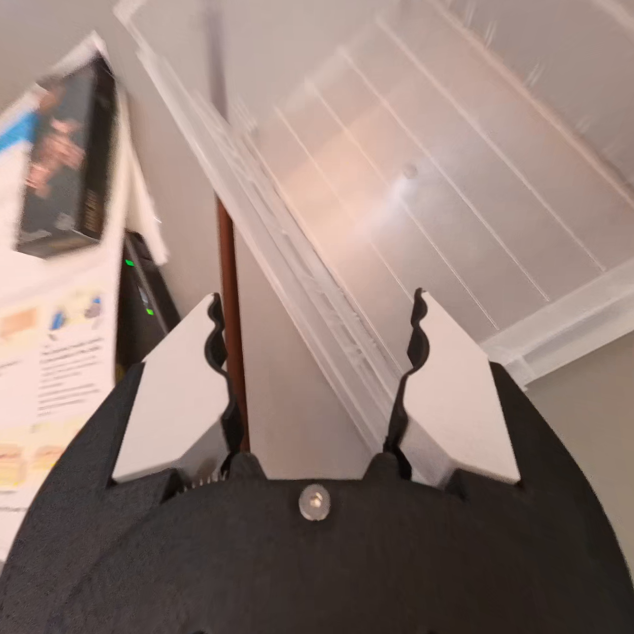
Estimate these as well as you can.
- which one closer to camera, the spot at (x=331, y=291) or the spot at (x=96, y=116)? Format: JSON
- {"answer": "spot at (x=331, y=291)"}
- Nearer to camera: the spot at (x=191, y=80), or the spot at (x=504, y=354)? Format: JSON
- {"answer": "spot at (x=504, y=354)"}
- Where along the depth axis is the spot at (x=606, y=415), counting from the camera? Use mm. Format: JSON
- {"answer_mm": 162}
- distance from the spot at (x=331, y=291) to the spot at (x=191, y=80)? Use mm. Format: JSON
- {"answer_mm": 254}
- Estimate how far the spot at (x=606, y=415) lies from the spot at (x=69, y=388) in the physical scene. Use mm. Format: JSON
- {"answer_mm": 389}
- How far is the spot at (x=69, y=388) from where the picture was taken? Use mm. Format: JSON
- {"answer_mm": 223}
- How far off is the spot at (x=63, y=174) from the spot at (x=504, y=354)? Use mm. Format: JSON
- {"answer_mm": 397}
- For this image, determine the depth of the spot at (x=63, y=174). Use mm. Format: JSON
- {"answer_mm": 245}
